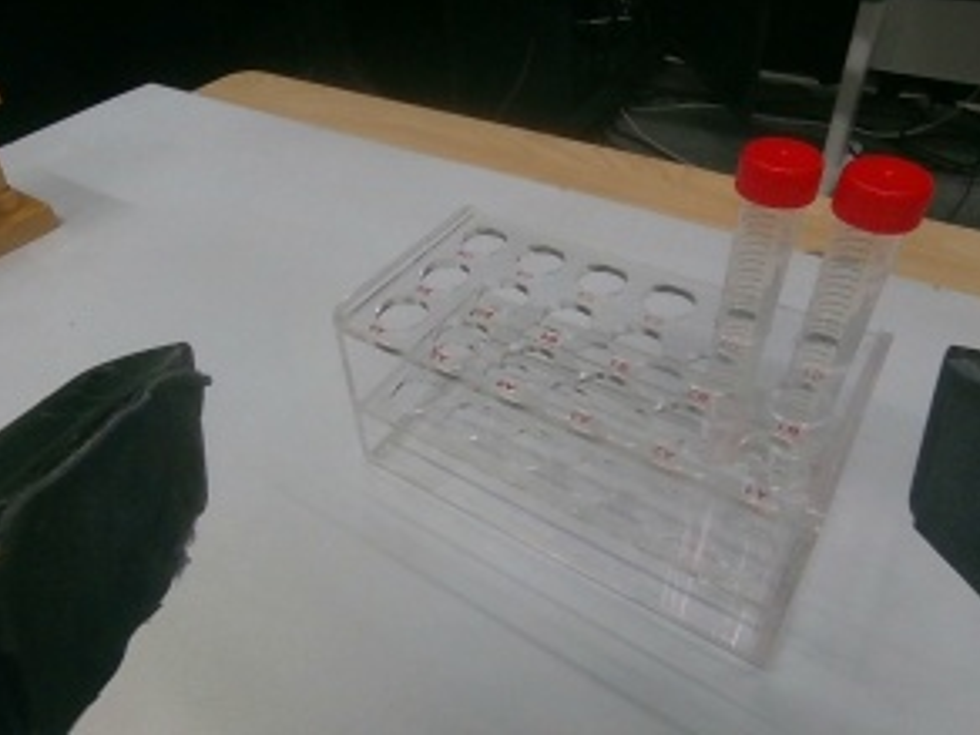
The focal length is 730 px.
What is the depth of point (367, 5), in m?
1.521
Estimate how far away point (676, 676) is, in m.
0.212
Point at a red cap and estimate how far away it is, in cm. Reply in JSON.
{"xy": [783, 162], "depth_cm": 18.5}
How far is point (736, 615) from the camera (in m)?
0.225
